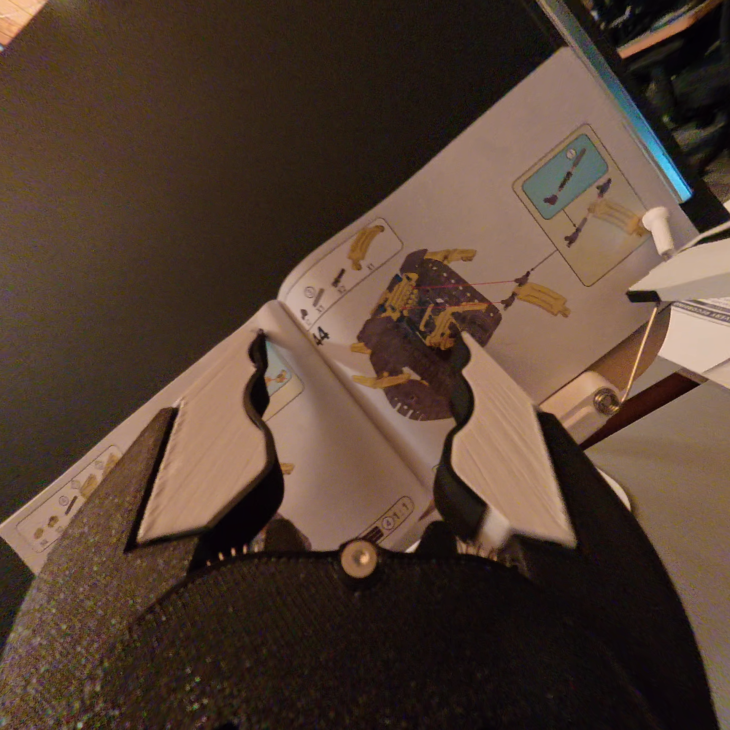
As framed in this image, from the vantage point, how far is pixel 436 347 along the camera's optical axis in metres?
0.129

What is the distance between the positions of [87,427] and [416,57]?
0.746 feet

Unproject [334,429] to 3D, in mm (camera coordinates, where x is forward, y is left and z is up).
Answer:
(144, 14, -30)

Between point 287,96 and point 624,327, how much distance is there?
172 millimetres

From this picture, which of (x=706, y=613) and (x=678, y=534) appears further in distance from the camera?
(x=678, y=534)

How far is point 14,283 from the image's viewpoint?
0.146 metres

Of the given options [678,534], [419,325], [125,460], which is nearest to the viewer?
[125,460]

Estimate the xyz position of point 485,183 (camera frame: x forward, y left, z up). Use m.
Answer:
(0.123, -0.048, 0.073)

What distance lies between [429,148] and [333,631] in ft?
0.529

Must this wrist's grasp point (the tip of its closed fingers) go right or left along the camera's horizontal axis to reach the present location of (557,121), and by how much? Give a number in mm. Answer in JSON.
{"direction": "right", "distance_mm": 77}

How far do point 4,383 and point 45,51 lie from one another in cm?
15.3

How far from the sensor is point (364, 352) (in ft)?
0.423

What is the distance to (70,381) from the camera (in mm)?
151

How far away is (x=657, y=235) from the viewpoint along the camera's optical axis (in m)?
0.124

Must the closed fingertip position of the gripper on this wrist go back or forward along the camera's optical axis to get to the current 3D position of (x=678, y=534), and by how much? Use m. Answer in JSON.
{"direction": "forward", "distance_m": 0.042}

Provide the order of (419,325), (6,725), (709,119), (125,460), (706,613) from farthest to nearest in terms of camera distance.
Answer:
(709,119)
(706,613)
(419,325)
(125,460)
(6,725)

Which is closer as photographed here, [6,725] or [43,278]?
[6,725]

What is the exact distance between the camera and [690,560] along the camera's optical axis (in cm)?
18.4

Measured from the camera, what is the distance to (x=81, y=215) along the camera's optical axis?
14.0cm

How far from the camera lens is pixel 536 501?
6.5 cm

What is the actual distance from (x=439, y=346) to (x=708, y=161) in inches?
87.29

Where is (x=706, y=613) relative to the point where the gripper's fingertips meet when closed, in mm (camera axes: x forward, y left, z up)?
(15, -187, -150)

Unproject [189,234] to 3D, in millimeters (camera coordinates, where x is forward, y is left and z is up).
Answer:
(138, 79, 59)

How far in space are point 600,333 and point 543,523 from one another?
0.103m

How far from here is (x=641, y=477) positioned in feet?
0.742

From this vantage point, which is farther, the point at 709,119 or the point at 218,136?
the point at 709,119

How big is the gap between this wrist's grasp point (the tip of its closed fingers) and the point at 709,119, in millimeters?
2206
